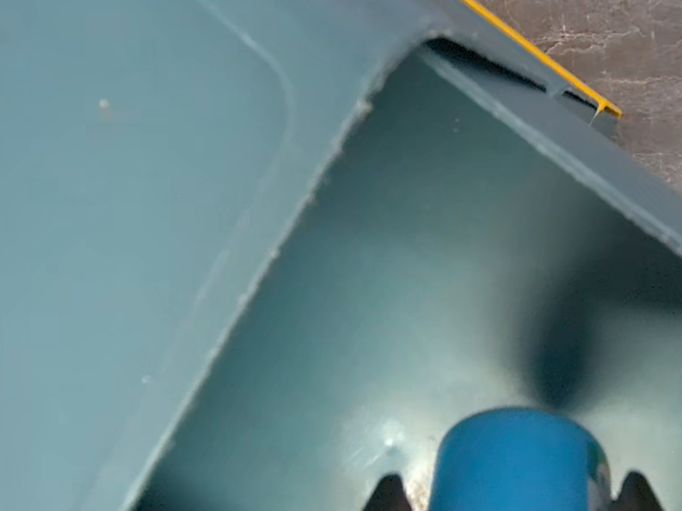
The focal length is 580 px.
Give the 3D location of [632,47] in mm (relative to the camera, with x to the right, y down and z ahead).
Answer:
(133, -89, 237)

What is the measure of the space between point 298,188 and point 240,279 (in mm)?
14

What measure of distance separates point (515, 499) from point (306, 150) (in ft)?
0.162

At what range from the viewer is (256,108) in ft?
0.236

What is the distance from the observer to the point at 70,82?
89 mm

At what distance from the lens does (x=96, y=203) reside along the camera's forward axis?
9.0cm

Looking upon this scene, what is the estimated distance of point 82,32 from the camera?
0.086m

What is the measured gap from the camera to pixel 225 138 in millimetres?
75

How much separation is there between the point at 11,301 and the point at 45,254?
0.010 meters

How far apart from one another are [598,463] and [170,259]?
6.5cm

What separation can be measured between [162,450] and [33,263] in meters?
0.031

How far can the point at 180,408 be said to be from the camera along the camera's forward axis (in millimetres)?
88

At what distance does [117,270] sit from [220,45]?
0.033 meters

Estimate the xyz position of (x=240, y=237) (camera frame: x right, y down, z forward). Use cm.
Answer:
(-1.1, -0.2, 7.7)

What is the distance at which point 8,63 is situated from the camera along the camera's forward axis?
9.5cm

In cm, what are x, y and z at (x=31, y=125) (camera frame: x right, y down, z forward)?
(-4.1, -1.8, 9.4)

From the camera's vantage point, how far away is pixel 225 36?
7.3 cm

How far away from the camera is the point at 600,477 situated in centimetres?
8.1
